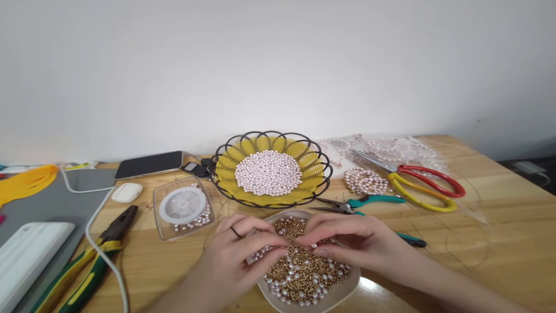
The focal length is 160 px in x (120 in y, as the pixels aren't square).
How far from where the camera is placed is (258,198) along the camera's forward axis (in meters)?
0.27

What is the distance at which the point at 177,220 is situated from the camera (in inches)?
9.67

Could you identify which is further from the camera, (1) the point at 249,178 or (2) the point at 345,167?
(2) the point at 345,167

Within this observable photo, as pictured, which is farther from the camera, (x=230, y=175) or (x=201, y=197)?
(x=230, y=175)

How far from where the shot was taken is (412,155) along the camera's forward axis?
0.41m

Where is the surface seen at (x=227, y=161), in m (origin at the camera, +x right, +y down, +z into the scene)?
(-0.102, 0.014, 0.314)

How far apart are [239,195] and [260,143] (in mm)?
159

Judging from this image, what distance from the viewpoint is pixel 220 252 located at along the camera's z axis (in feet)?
0.52

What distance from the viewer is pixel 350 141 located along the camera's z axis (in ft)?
1.37

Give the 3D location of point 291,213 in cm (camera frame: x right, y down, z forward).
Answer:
(2.1, 12.6, 27.9)

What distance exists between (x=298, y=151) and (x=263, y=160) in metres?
0.08

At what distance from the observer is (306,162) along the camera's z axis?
34.5 centimetres

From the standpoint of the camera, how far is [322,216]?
21.4 cm

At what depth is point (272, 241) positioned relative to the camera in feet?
0.60

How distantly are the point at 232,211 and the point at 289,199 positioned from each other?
0.352 feet

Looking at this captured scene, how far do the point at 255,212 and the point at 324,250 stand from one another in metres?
0.14

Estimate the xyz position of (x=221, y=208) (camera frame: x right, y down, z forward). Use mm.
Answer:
(-102, 126, 281)

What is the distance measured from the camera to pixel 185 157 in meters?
0.35

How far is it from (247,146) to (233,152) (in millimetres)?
39

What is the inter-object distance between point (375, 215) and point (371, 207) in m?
0.02
